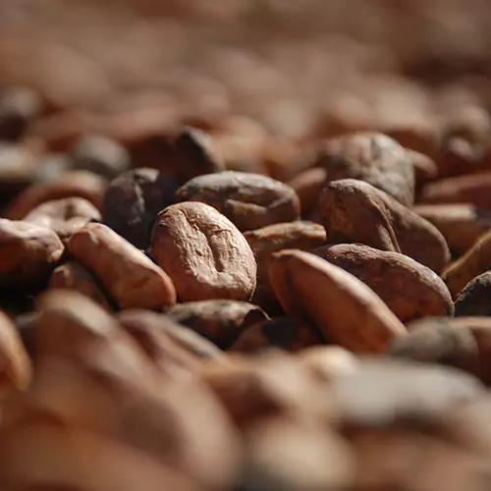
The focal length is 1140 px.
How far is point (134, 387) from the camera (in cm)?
14.7
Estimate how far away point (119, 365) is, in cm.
15.1
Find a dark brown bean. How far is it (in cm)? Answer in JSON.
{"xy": [394, 279], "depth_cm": 19.5}
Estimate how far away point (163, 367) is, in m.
0.164
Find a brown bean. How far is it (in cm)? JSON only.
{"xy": [400, 394], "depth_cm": 14.8}
